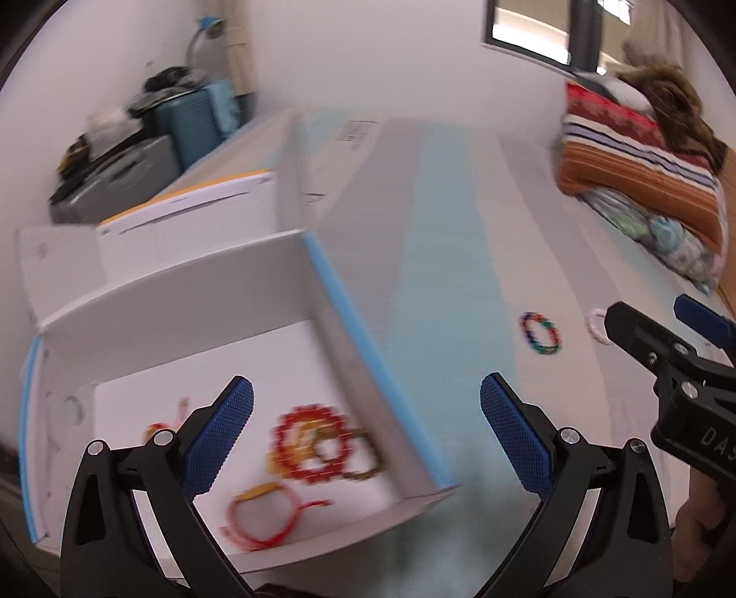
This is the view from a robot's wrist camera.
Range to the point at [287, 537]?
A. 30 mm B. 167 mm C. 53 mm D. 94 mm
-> B
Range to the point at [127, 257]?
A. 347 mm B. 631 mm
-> A
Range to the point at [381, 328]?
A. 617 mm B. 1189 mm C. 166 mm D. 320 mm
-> D
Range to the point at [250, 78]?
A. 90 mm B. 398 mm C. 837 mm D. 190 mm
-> C
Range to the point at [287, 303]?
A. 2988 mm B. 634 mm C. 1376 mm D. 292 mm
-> D
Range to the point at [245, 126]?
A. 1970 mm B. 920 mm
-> B
